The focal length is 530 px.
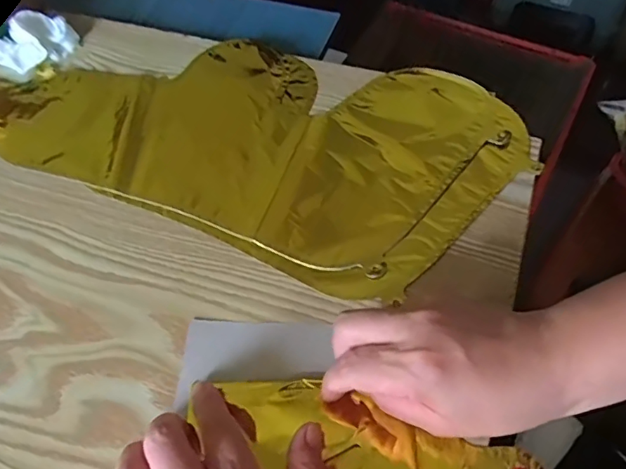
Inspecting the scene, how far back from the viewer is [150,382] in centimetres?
33.0

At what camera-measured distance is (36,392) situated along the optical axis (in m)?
0.333

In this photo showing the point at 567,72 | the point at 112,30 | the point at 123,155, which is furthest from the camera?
the point at 567,72

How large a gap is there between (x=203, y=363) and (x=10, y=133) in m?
0.277

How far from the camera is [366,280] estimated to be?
0.354 m

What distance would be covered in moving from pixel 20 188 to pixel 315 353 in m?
0.274

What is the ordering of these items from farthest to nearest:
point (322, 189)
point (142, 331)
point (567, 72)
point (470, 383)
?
point (567, 72)
point (322, 189)
point (142, 331)
point (470, 383)

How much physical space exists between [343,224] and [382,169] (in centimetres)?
5.8

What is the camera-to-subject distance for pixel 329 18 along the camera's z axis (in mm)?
542

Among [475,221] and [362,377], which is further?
[475,221]

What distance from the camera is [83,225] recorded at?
399mm

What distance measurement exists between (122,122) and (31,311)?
0.175 metres

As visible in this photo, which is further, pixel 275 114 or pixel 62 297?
pixel 275 114

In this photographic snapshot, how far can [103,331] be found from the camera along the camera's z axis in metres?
0.351

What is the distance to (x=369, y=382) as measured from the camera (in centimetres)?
26.3

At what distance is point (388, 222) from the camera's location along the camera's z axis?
0.376m

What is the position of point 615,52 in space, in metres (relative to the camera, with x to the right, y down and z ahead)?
(0.949, -0.571, 1.630)

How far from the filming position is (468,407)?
9.87 inches

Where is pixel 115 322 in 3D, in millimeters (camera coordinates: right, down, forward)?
(-131, 58, 354)

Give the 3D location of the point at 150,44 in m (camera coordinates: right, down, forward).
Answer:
(-0.154, -0.181, 0.507)

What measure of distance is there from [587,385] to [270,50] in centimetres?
38.5

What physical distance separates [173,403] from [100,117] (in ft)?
0.861
